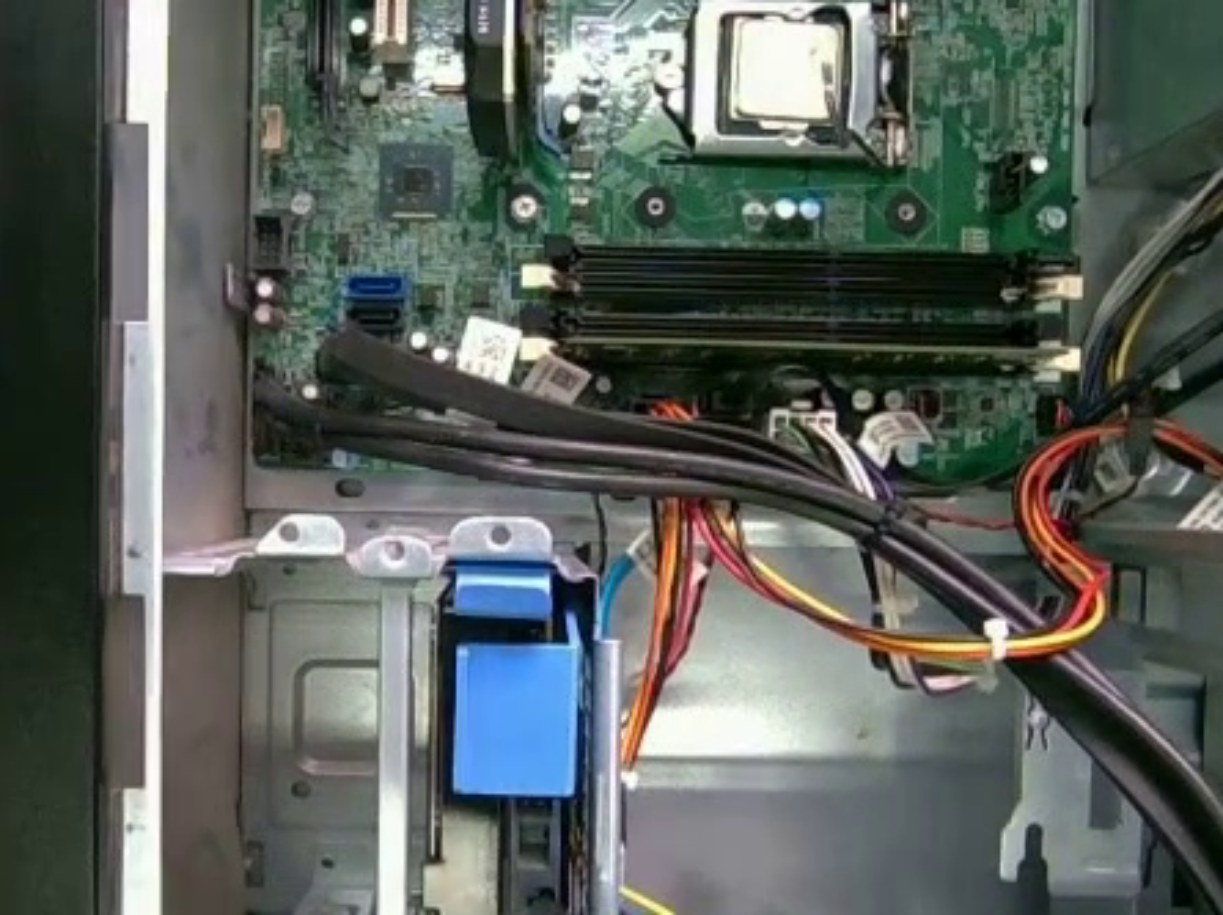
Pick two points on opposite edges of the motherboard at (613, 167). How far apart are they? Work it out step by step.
Physical size: about 24.4 cm
Opposite edges: (254, 165), (1073, 170)
Apparent size = sqrt((1073 - 254)^2 + (170 - 165)^2) = 819 px
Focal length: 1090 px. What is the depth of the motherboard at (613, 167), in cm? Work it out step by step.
Depth = focal length * physical size / apparent size = 1090 * 24.4 / 819 = 32.5 cm
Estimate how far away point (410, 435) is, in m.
0.261
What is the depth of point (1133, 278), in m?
0.314
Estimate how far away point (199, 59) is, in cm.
27.9
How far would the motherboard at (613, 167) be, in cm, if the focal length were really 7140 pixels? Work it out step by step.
Depth = focal length * physical size / apparent size = 7140 * 24.4 / 819 = 212.7 cm
